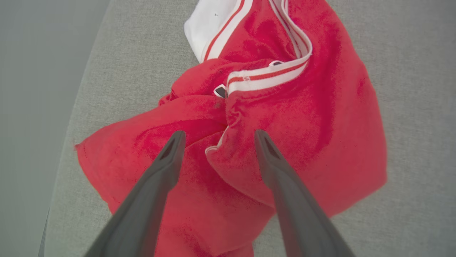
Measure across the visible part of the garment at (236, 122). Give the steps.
Physical size: about 26.5 cm
Edges: (98, 191), (361, 61)
Size in the image = sqrt((361 - 98)^2 + (191 - 61)^2) = 293 px
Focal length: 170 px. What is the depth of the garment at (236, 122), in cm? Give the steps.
Depth = focal length * physical size / size in the image = 170 * 26.5 / 293 = 15.4 cm
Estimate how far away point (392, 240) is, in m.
0.148
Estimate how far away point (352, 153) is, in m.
0.136
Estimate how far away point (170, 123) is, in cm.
14.9
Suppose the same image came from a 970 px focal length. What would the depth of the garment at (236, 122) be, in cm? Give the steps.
Depth = focal length * physical size / size in the image = 970 * 26.5 / 293 = 87.7 cm
